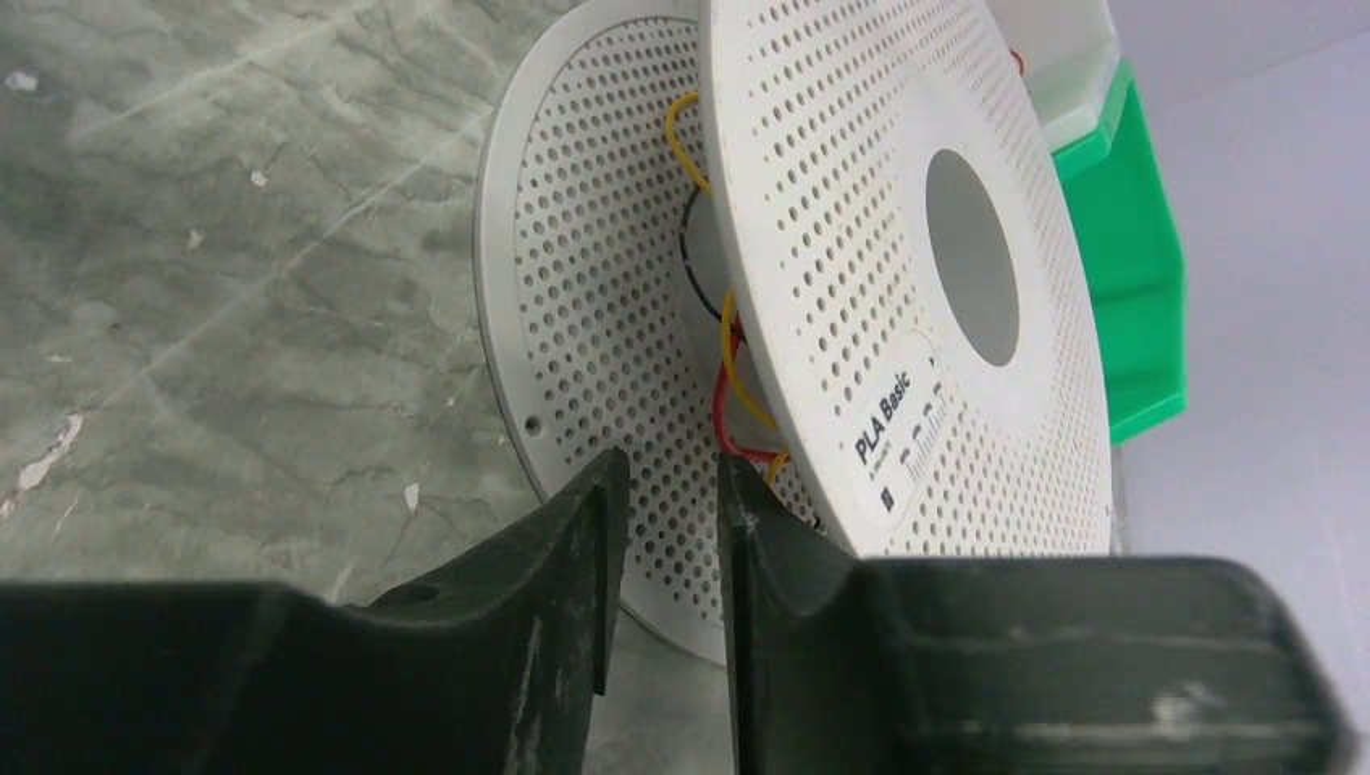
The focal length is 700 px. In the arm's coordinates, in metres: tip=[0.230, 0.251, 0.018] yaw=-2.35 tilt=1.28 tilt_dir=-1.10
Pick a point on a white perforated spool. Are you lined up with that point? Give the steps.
White perforated spool: at (596, 323)
Where the gripper would land if it went straight down: (670, 472)
Offset right in the image ≈ -0.010 m
Offset up in the image ≈ 0.035 m
Image right, in the arm's axes = (cos(yaw), sin(yaw)) = (cos(-2.35), sin(-2.35)) = (-0.703, -0.711)
Image up, in the arm's axes = (-sin(yaw), cos(yaw)) = (0.711, -0.703)
Move = offset right × image right + offset up × image up = -0.010 × (-0.703, -0.711) + 0.035 × (0.711, -0.703) = (0.032, -0.017) m
Goal = tip + move = (0.230, 0.251) + (0.032, -0.017) = (0.262, 0.234) m
Length of the move = √(0.032² + (-0.017)²) = 0.036 m
Lined up (within 0.02 m)? 0.036 ≥ 0.02, so no
